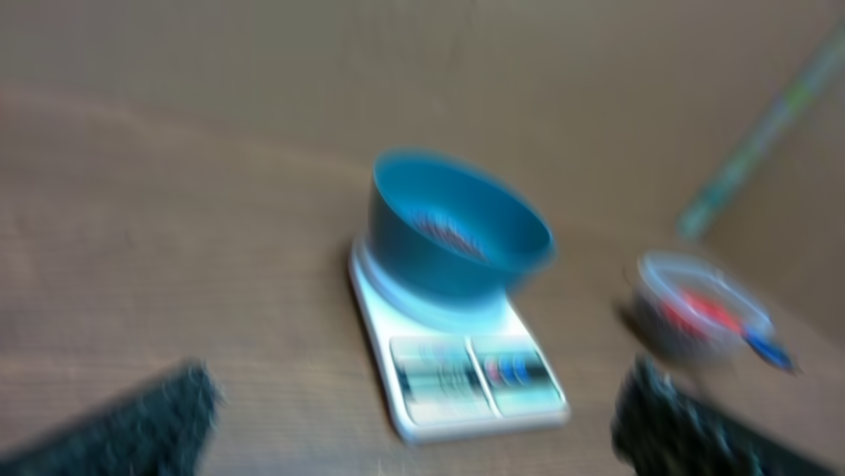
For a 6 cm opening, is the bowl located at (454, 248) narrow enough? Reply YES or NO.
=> NO
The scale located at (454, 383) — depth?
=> 31.4 cm
